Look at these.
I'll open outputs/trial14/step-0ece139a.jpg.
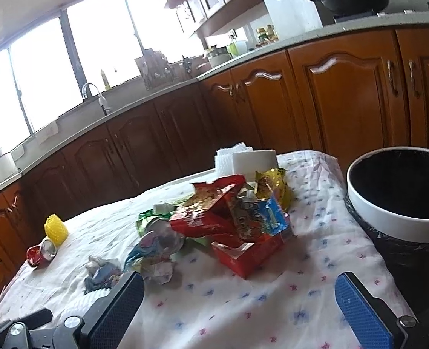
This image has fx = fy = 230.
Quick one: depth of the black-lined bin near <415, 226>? 157 millimeters
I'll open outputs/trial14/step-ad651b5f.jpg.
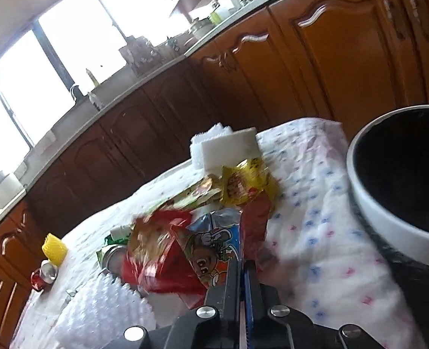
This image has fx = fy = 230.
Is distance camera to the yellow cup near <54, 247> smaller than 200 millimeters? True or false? False
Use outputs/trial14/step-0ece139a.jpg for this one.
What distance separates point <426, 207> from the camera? 266 millimeters
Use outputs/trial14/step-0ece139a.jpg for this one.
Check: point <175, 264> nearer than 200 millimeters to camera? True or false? False
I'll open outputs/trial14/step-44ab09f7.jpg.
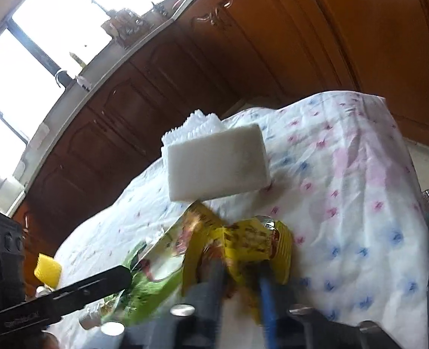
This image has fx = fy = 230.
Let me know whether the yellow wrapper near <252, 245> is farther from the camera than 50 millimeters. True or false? True
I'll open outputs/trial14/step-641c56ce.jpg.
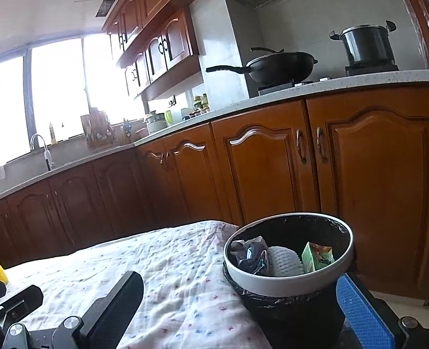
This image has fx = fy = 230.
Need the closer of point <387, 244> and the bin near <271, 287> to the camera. The bin near <271, 287>
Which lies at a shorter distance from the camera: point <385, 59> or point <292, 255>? Point <292, 255>
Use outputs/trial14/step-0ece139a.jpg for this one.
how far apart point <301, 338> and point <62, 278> 440 millimeters
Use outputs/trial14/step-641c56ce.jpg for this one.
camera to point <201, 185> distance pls 1184 millimeters
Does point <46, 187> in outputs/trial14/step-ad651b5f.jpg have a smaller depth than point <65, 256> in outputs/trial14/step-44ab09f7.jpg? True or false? False
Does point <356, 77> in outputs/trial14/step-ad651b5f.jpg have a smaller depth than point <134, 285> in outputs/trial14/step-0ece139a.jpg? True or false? False
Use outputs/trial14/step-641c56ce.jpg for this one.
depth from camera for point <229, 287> 284 millimeters
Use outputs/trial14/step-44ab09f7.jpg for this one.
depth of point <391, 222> 98 millimeters
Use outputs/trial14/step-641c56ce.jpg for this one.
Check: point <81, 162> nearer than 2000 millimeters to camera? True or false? True
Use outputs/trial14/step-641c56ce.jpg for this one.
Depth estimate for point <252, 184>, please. 922 millimeters
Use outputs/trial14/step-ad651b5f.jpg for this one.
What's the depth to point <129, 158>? 1448 millimeters
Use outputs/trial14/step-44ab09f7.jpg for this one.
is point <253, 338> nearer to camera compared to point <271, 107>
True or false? True
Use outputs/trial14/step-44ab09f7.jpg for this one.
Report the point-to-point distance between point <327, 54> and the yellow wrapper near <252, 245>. 704 millimeters
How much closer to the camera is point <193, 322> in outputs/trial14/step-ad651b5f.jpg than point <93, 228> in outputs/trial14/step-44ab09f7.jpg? 367 millimeters
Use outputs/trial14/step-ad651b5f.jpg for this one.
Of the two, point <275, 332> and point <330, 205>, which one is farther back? Point <330, 205>
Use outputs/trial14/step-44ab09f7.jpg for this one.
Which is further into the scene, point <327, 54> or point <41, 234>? Point <41, 234>
